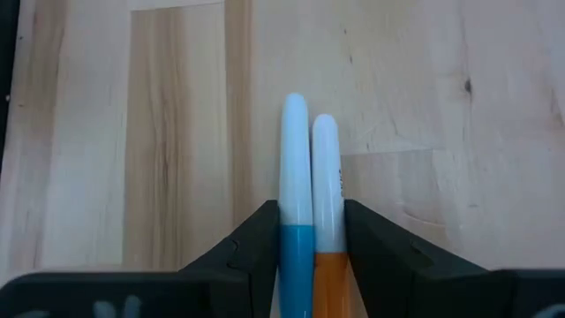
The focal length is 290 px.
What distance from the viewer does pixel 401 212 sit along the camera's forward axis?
4.09 inches

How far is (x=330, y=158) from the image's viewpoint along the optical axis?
0.331ft

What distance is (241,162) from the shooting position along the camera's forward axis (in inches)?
4.31

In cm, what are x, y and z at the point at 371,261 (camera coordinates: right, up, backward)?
(2.4, -2.8, -7.9)

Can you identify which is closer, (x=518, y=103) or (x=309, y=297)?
(x=309, y=297)

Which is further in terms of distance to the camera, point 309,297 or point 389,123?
point 389,123

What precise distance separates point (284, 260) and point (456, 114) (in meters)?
0.084

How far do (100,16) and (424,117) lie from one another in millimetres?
141

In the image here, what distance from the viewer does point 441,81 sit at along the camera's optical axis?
11.1 cm

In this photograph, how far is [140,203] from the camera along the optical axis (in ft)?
0.356

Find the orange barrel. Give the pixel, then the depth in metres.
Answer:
[328,266], 0.091 metres

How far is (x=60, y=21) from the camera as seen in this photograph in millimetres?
123

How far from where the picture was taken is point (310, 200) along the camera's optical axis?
0.097m

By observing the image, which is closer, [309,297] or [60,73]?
[309,297]

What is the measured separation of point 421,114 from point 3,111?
0.549 ft

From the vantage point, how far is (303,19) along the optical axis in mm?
118

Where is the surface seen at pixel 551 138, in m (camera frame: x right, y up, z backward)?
(0.100, 0.009, -0.106)

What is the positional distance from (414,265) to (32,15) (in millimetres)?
173

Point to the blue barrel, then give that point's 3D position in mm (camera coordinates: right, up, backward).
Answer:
(297, 247), at (4, -27, -90)
